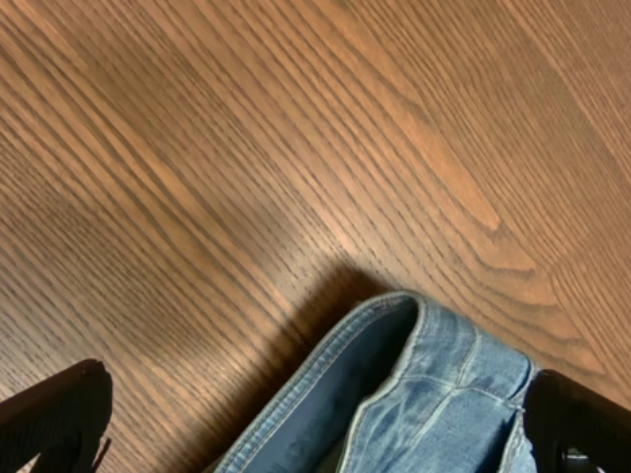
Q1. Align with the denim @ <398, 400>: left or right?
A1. right

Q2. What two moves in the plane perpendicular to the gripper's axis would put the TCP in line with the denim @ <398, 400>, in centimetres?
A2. 3.7 right / 8.8 down

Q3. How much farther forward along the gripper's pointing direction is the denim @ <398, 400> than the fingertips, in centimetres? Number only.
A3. 7.7

